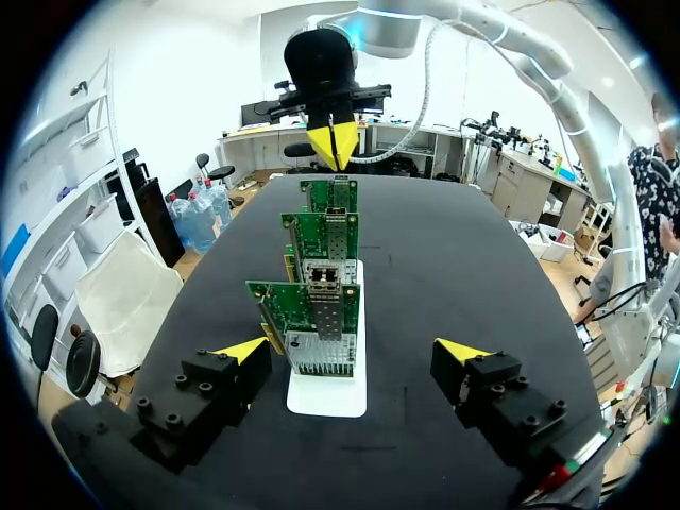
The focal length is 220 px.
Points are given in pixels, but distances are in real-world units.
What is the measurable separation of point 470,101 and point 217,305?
10.797 ft

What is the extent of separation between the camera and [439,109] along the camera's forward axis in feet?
7.329

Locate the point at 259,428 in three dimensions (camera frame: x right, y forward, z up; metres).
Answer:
(-0.091, 0.163, -0.169)

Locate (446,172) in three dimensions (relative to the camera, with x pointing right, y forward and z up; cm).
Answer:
(127.5, 260.9, 115.6)

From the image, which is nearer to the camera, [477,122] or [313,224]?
[313,224]

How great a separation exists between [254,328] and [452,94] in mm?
3198

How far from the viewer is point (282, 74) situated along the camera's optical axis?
2137mm

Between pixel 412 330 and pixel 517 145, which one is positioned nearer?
pixel 412 330

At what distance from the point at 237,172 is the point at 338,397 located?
10.520ft

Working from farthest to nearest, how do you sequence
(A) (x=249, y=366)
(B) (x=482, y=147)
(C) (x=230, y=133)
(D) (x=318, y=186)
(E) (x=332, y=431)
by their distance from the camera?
(C) (x=230, y=133) > (B) (x=482, y=147) > (D) (x=318, y=186) > (E) (x=332, y=431) > (A) (x=249, y=366)

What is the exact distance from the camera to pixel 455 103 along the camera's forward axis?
213.4 centimetres

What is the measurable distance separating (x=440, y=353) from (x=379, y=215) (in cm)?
39.7

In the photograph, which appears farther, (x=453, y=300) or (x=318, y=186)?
(x=453, y=300)

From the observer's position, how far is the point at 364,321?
27.1 cm

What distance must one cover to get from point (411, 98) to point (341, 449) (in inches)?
122.92

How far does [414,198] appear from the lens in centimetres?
54.6

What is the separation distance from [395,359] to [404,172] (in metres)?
2.407

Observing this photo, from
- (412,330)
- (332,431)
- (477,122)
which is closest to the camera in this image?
(332,431)

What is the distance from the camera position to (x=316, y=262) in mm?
201

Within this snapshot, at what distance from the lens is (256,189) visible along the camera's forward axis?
247.5cm

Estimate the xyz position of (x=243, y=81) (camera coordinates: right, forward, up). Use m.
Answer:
(-1.507, 2.129, 2.527)

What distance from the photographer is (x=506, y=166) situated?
59.91 inches

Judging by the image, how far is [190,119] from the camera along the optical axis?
1.556 metres
